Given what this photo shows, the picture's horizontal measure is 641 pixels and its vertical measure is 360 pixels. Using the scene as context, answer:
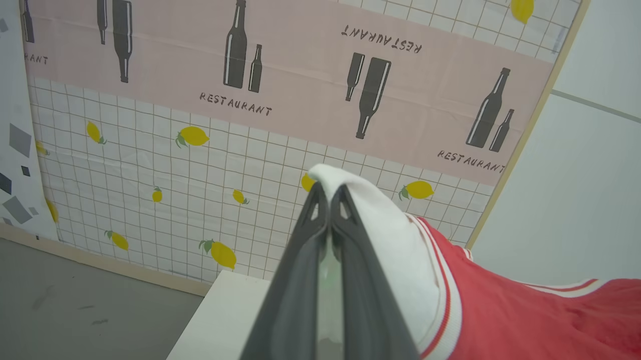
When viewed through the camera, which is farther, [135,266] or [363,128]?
[135,266]

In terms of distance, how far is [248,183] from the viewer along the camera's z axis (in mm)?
662

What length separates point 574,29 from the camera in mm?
495

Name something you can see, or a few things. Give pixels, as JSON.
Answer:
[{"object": "garment", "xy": [501, 310]}]

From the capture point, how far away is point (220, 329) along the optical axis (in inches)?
23.87

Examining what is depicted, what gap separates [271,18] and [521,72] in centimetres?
57.1

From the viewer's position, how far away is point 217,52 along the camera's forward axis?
55.1cm

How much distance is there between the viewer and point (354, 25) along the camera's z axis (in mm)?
520

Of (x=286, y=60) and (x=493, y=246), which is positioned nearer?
(x=286, y=60)

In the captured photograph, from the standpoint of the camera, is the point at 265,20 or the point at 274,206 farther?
the point at 274,206

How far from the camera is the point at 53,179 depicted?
705mm

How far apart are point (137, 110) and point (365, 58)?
1.896ft

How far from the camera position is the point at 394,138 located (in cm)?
59.8

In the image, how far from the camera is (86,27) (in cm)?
54.6

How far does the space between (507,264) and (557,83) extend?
66.5 centimetres

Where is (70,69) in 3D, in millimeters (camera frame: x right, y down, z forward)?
(-628, -254, 585)

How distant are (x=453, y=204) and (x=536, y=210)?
1.500ft

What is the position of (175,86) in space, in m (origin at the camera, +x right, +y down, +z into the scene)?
(-0.346, -0.202, 0.583)
